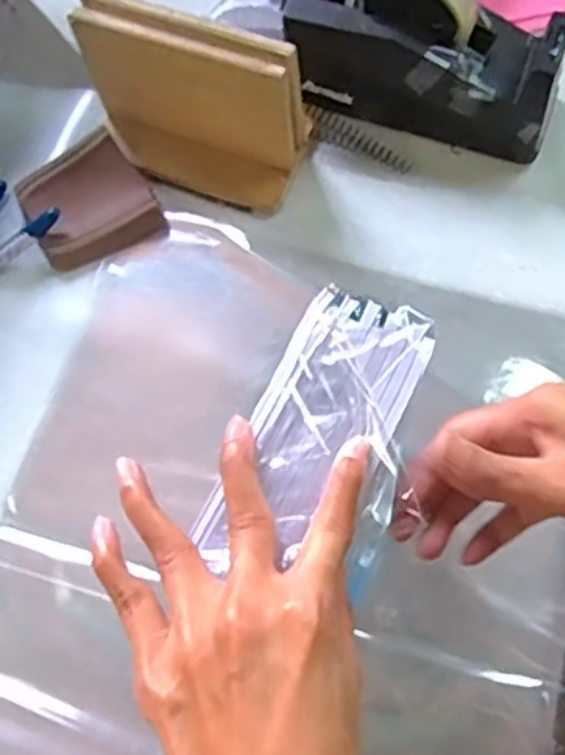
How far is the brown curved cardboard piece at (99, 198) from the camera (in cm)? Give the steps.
Edge pixels: (41, 249), (151, 185)
Actual size ≈ 9.7 cm
Size in pixels = √((151 − 41)² + (249 − 185)²) = 127 px
Focal length ≈ 800 px
Depth = focal length × actual size / size in pixels = 800 × 9.7 / 127 = 61.1 cm
